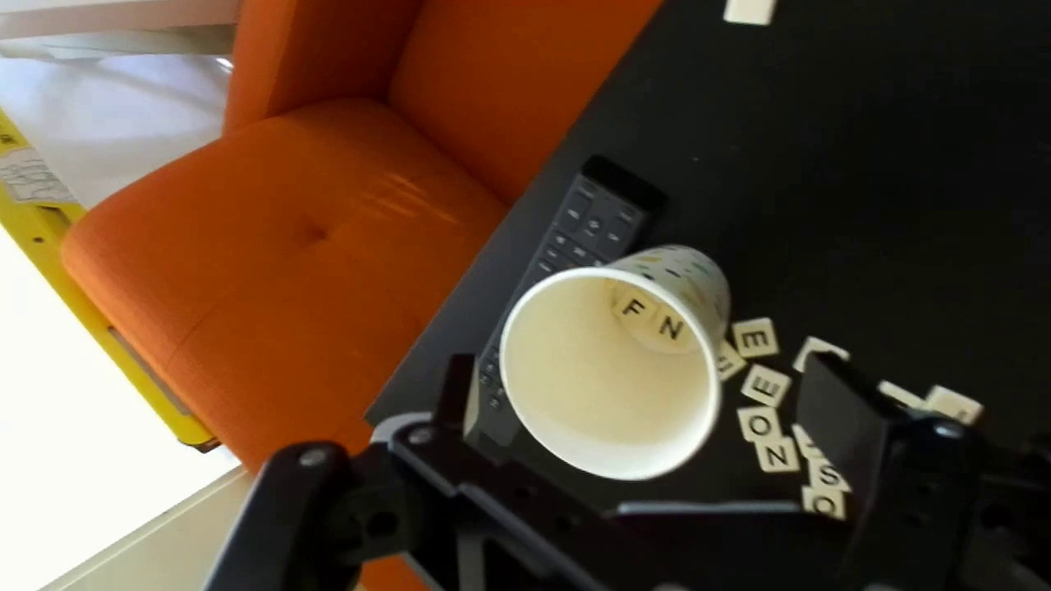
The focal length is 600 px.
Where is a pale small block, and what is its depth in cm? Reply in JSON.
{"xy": [753, 331], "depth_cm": 31.4}
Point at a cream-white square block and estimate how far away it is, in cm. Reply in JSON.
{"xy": [775, 450], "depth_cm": 32.7}
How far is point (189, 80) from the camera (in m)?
1.016
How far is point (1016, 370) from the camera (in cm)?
26.7
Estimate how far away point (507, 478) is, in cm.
9.4
